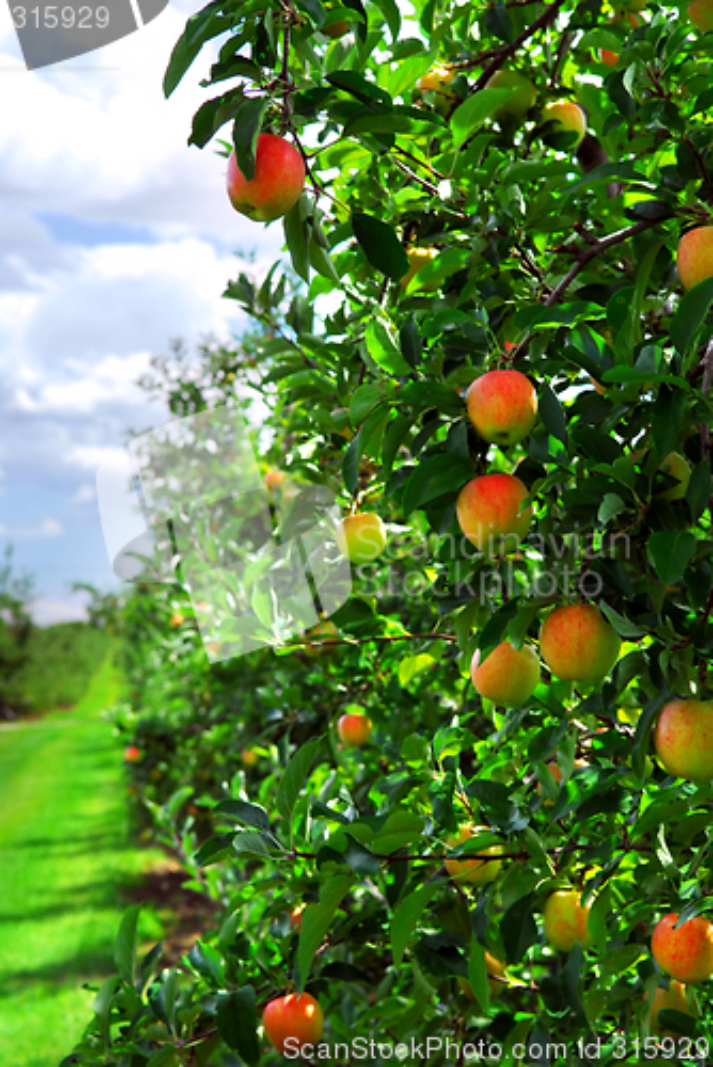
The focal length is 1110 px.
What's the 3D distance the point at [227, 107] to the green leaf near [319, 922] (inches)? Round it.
27
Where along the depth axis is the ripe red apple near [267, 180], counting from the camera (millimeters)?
909
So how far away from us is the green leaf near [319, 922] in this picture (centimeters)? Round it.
97
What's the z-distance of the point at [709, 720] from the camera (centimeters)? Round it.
94
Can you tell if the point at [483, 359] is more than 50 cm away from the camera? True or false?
True.
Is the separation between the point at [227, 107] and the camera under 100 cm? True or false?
True.
